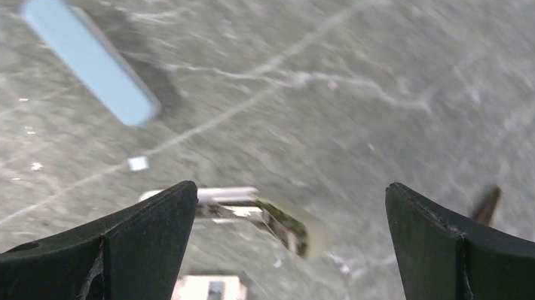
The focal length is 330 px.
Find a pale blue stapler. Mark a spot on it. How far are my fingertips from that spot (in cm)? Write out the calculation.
Where the fingertips would meet: pixel (290, 188), depth ≈ 14.9 cm
Pale blue stapler: pixel (59, 21), depth ≈ 21.8 cm
Ahead = object depth - fingertip depth = 21.8 - 14.9 = 6.9 cm
Right of the fingertips ≈ -15.9 cm
Down from the fingertips ≈ -10.4 cm
Straight-line distance = √(ahead² + right² + down²) = √(6.9² + (-15.9)² + (-10.4)²) = 20.2 cm
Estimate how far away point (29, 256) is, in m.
0.065
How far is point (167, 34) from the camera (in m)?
0.282
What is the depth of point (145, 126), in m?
0.285
